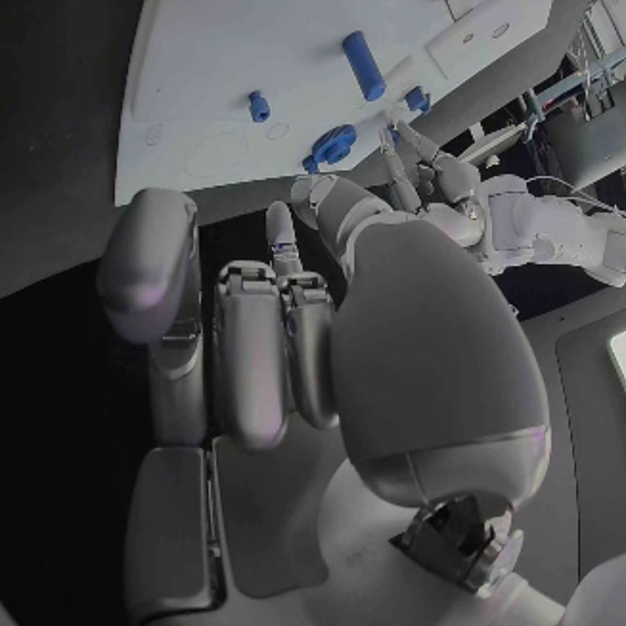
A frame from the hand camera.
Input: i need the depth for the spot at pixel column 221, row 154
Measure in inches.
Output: 8.3 in
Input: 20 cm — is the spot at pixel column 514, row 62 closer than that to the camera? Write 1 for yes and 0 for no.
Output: 0
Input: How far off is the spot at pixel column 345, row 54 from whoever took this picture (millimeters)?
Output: 132 mm
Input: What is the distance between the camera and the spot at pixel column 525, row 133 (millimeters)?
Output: 962 mm
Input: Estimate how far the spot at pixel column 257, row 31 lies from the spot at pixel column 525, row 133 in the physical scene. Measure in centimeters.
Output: 163.7 cm
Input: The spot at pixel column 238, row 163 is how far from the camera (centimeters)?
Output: 24.4 cm
